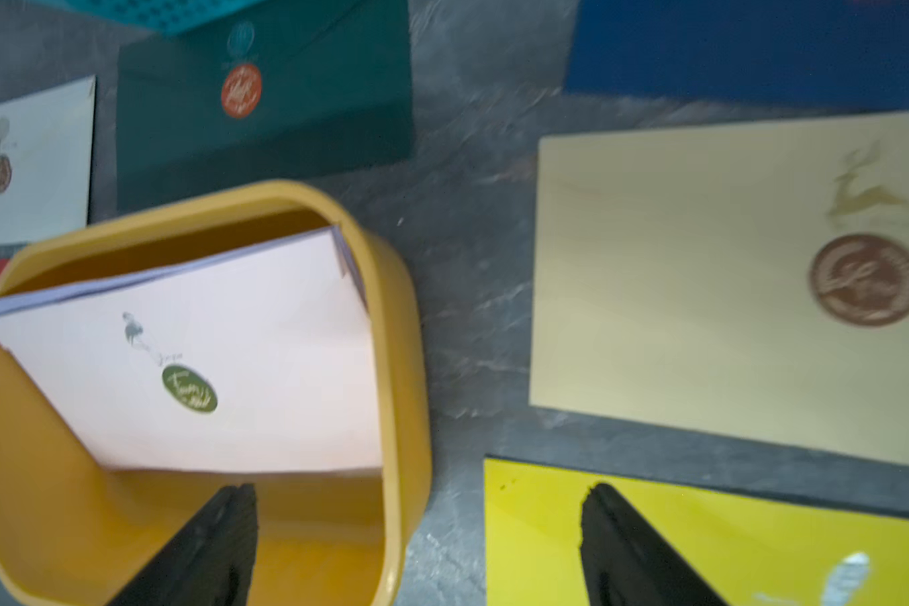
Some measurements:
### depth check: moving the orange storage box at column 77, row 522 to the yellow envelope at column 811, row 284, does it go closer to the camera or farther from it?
closer

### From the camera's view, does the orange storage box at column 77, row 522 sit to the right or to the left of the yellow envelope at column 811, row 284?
left

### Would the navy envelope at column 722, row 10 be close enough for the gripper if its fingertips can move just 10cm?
no

